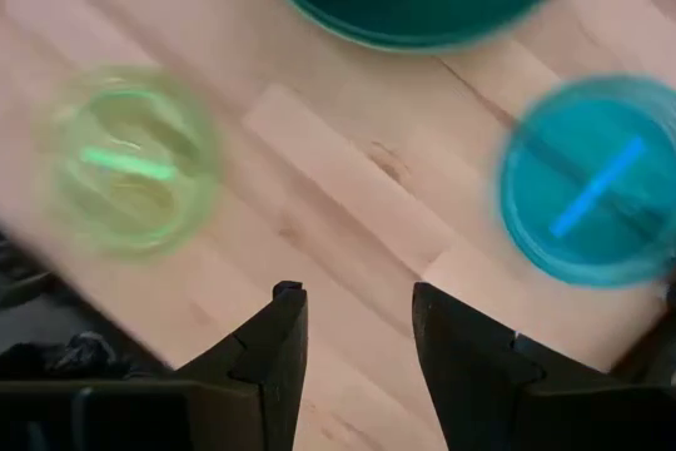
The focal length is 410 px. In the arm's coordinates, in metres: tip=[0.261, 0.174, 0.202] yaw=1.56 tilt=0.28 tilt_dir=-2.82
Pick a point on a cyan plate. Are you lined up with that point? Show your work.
Cyan plate: pixel (607, 182)
Going straight down, the gripper lands at: (369, 222)
Offset right in the image: about 0.192 m
Offset up in the image: about 0.034 m
Image right, in the arm's axes = (cos(yaw), sin(yaw)) = (cos(1.56), sin(1.56)) = (0.011, 1.000)
Image up, in the arm's axes = (-sin(yaw), cos(yaw)) = (-1.000, 0.011)
Move = offset right * image right + offset up * image up = 0.192 * (0.011, 1.000) + 0.034 * (-1.000, 0.011) = (-0.032, 0.192) m
New position = tip + move = (0.261, 0.174) + (-0.032, 0.192) = (0.229, 0.366) m
Distance to move = sqrt((-0.032)^2 + 0.192^2) = 0.195 m
Lined up (within 0.02 m)? 0.195 >= 0.02, so no
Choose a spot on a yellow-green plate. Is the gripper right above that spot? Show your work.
Yellow-green plate: pixel (124, 158)
Going straight down, the gripper lands at: (369, 222)
Offset right in the image: about -0.206 m
Offset up in the image: about 0.054 m
Image right, in the arm's axes = (cos(yaw), sin(yaw)) = (cos(1.56), sin(1.56)) = (0.011, 1.000)
Image up, in the arm's axes = (-sin(yaw), cos(yaw)) = (-1.000, 0.011)
Move = offset right * image right + offset up * image up = -0.206 * (0.011, 1.000) + 0.054 * (-1.000, 0.011) = (-0.056, -0.205) m
New position = tip + move = (0.261, 0.174) + (-0.056, -0.205) = (0.205, -0.031) m
Distance to move = sqrt((-0.056)^2 + (-0.205)^2) = 0.213 m
Lined up (within 0.02 m)? 0.213 >= 0.02, so no
